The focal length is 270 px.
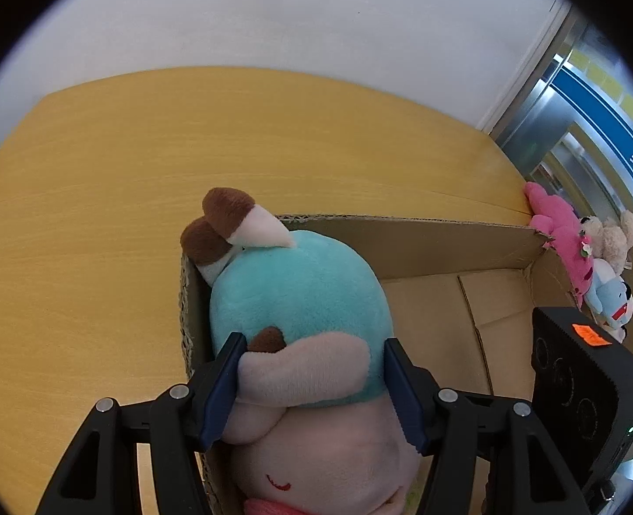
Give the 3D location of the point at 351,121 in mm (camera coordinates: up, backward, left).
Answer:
(236, -426, -61)

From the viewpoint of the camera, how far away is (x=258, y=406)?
91mm

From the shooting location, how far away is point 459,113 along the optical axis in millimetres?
692

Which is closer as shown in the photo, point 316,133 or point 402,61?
point 316,133

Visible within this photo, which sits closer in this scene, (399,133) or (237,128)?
(237,128)

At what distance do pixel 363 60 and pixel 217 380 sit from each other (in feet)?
2.278

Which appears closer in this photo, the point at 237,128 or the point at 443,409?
the point at 443,409

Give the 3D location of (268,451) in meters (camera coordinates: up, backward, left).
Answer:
(-0.077, -0.086, 0.019)

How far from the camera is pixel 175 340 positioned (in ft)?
0.565

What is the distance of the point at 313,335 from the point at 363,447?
4.8 centimetres

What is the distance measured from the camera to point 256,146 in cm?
31.5

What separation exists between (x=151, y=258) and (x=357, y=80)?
0.627 m

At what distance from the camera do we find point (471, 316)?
26.0 cm

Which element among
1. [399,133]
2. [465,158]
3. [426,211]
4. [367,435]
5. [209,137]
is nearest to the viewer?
[367,435]

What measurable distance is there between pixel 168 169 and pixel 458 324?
1.161ft

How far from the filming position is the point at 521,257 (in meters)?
0.303

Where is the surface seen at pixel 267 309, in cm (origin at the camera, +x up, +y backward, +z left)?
(-2.1, -10.5, 2.0)

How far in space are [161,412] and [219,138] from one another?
326 mm

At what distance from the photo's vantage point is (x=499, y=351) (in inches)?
9.64

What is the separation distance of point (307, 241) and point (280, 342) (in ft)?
0.148

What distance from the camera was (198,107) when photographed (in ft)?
1.117

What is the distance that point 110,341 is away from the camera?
153 mm

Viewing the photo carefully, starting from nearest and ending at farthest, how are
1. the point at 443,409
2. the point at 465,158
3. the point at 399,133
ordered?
the point at 443,409
the point at 399,133
the point at 465,158
